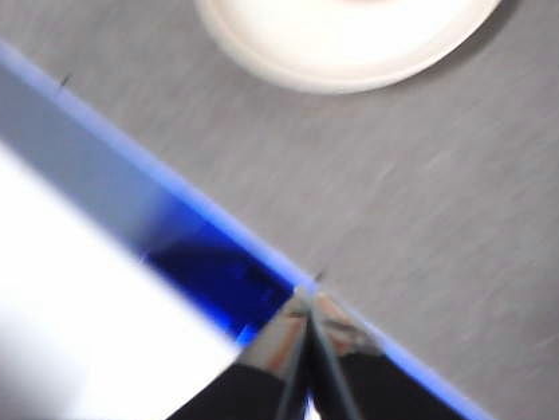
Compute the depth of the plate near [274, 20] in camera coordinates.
15 inches
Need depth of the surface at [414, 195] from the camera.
14 inches
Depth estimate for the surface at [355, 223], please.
14 inches
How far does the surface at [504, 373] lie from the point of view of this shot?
13 inches
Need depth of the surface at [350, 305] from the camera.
14 inches
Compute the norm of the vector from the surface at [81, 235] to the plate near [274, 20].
7 inches
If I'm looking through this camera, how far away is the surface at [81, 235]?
15 inches
